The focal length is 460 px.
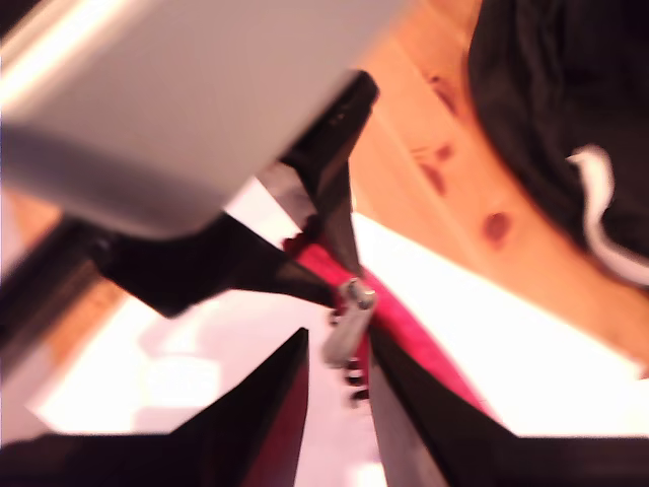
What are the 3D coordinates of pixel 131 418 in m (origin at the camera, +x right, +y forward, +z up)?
(-0.116, 0.267, -0.100)

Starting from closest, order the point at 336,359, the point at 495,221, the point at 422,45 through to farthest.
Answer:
the point at 336,359 → the point at 495,221 → the point at 422,45

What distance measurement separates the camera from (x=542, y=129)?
309 mm

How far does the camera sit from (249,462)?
73mm

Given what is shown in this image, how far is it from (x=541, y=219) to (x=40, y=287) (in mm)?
300

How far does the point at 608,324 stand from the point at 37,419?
0.351m

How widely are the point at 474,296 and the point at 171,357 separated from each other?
0.194 meters

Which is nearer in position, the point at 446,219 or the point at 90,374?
the point at 90,374

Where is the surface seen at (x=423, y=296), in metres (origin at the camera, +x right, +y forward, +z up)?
(0.060, 0.297, -0.033)

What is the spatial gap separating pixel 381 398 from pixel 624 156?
1.025 feet

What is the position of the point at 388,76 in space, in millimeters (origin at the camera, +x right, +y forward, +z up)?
(46, 371, 137)

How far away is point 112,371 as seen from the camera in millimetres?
278

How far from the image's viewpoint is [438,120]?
0.354m

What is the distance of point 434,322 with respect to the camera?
0.291 metres

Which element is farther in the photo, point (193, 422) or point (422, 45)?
point (422, 45)

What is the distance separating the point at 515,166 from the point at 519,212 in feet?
0.105

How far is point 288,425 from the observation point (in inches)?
3.90

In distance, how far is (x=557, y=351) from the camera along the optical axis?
0.933 ft

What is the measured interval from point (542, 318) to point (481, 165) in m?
0.116

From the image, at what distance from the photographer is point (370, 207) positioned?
0.324 m

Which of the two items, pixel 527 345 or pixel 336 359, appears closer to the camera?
pixel 336 359

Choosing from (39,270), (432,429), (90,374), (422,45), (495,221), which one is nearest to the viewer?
(432,429)

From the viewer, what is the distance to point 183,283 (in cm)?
10.9
